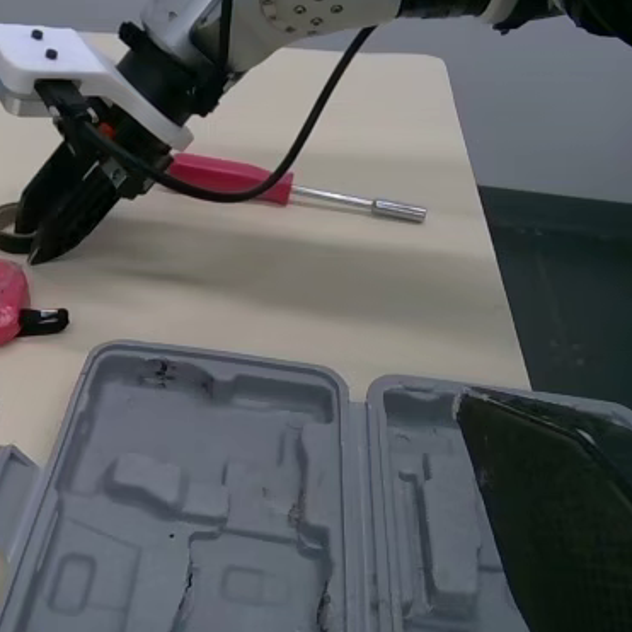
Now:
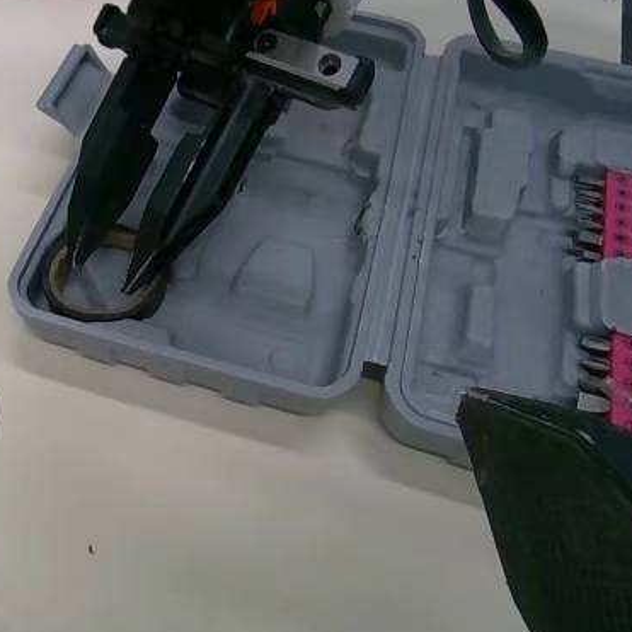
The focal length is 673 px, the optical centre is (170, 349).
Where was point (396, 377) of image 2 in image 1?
out of view
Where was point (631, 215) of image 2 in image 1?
hidden
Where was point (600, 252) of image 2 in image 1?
hidden
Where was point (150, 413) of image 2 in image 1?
out of view
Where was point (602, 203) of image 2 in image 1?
hidden
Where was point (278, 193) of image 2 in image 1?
[230, 581]
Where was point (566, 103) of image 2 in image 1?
hidden
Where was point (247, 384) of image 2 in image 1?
out of view
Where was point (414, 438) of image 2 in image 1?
out of view
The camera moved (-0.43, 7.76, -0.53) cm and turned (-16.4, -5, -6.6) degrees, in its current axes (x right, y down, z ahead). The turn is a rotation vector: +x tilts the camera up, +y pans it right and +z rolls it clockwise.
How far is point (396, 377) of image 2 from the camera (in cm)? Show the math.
Match in image 1: out of view, so can't triangulate
Estimated depth ~ 20.9 cm
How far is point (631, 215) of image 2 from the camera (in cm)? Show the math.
Match in image 1: hidden, so can't triangulate
Estimated depth ~ 24.5 cm
